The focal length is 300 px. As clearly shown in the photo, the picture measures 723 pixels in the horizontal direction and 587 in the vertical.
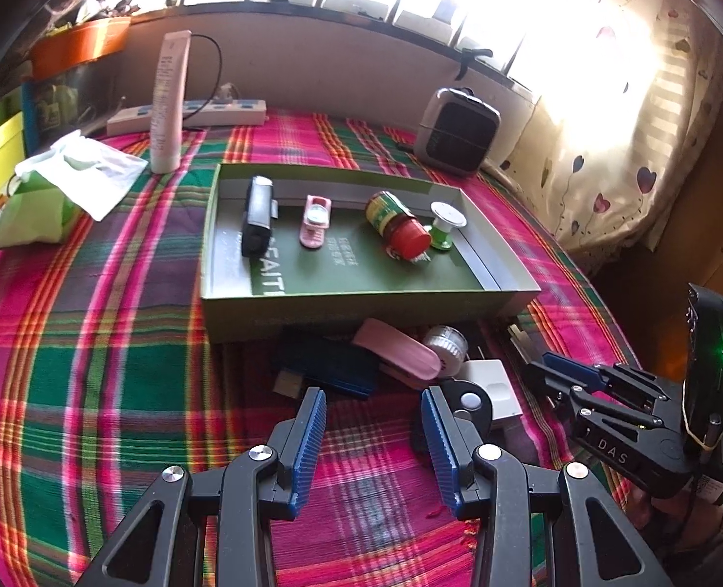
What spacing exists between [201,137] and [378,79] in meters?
0.367

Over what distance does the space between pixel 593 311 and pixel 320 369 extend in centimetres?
36.3

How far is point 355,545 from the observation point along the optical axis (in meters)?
0.097

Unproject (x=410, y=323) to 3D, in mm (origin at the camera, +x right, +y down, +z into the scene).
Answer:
(31, 19, 186)

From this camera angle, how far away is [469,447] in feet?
0.250

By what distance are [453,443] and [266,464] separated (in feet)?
0.179

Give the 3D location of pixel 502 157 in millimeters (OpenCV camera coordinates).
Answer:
(326, -327, 604)

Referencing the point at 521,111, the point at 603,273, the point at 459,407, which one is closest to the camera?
the point at 459,407

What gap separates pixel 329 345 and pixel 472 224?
0.695 feet

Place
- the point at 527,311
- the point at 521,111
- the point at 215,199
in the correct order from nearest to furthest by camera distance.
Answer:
the point at 215,199 → the point at 527,311 → the point at 521,111

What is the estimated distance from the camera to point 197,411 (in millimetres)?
119

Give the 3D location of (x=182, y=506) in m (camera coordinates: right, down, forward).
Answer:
(-0.045, 0.051, 0.051)

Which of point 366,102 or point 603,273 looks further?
point 603,273

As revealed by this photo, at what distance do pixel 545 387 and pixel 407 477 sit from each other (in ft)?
0.374

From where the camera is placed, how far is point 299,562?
3.38 inches

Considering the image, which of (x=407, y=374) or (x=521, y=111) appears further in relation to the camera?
(x=521, y=111)

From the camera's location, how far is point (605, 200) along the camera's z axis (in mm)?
494

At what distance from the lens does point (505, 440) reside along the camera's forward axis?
0.503 feet

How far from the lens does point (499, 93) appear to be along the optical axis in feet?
1.692

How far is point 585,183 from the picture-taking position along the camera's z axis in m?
0.501

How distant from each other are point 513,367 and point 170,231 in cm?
27.6

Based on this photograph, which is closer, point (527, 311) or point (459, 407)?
point (459, 407)

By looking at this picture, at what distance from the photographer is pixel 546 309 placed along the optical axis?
10.45 inches
